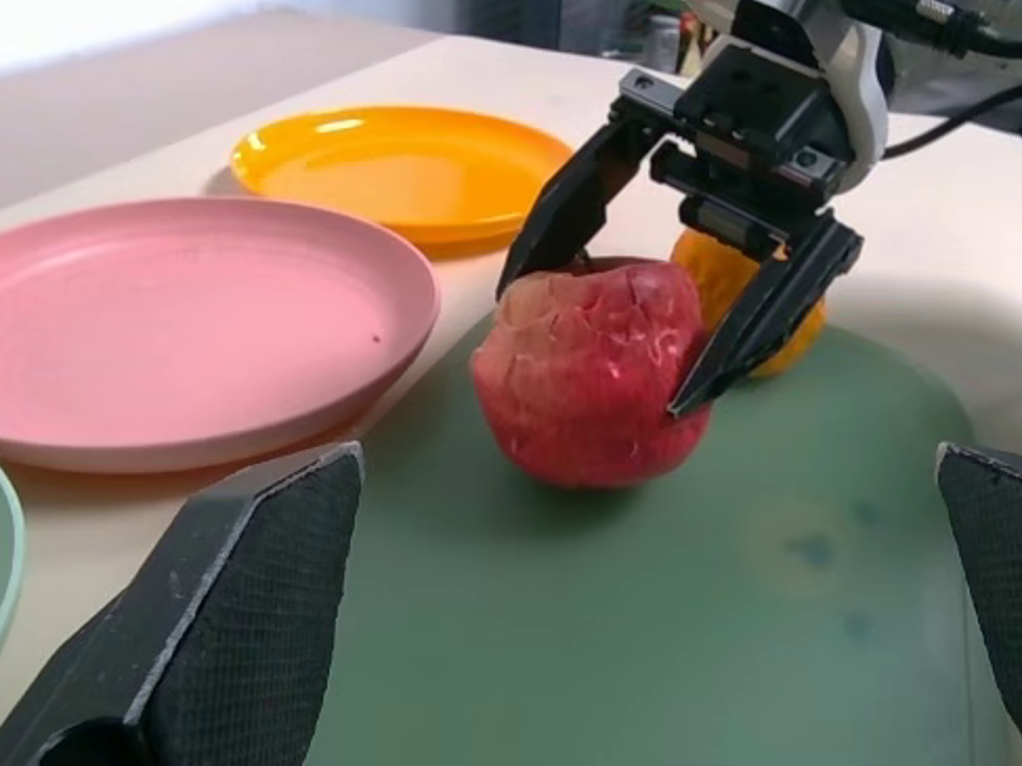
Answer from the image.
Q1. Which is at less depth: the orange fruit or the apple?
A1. The apple is closer to the camera.

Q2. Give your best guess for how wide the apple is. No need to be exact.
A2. It's about 7 centimeters across.

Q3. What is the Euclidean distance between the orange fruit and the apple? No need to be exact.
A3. Best guess: 11 centimeters.

